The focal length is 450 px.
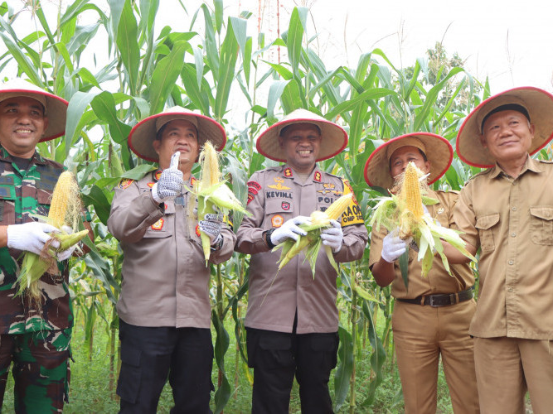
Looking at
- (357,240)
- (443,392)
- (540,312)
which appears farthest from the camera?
(443,392)

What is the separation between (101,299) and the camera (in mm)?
6067

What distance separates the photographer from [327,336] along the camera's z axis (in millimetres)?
2893

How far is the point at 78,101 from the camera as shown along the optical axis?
93.0 inches

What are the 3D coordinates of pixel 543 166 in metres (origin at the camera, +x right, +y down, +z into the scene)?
(1.57, -0.24, 2.66)

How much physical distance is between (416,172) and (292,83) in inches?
50.8

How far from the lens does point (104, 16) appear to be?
10.5ft

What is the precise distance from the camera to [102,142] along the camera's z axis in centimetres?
422

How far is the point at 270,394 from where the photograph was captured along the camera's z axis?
9.19 feet

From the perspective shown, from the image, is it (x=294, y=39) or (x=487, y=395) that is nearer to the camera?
(x=487, y=395)

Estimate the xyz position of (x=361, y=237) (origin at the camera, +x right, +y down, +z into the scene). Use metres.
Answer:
(0.55, 0.20, 2.93)

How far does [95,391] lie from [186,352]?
183cm

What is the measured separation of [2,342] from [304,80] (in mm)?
2883

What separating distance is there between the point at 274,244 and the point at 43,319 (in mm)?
1330

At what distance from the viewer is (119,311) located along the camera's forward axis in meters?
2.69

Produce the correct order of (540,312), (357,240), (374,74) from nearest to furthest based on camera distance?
(540,312)
(357,240)
(374,74)

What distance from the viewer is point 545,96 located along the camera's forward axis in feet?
9.06

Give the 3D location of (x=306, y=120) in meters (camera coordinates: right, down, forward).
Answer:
(0.19, -0.56, 2.92)

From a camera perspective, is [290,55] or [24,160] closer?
[24,160]

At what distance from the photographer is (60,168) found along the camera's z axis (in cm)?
272

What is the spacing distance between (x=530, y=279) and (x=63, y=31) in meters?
3.53

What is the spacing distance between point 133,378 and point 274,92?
1.95 meters

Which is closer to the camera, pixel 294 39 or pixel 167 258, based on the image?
pixel 167 258
